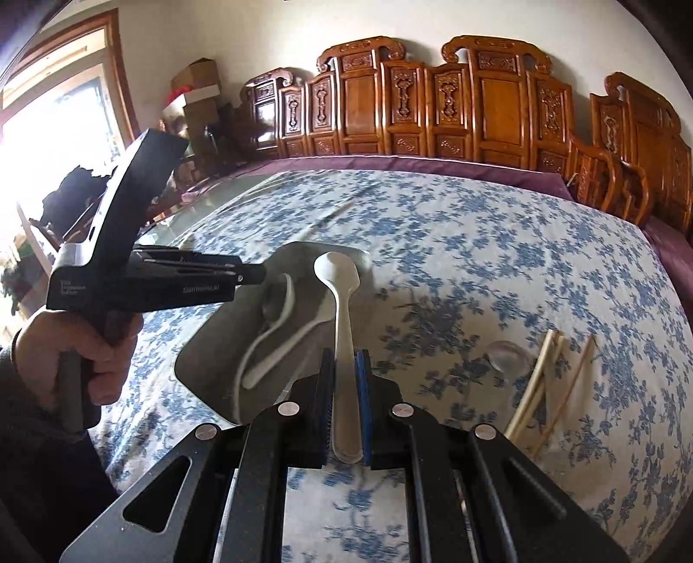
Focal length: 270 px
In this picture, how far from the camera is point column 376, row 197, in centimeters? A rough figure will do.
Roughly 51 centimeters.
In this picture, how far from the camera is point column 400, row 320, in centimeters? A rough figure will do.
Roughly 27 centimeters.
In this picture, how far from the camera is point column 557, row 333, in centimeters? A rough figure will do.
Roughly 21 centimeters.
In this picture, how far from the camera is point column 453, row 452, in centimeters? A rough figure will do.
Roughly 6 centimeters.
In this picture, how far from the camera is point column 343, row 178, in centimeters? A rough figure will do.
Roughly 63 centimeters.
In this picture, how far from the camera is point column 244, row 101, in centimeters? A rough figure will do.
Roughly 144 centimeters.
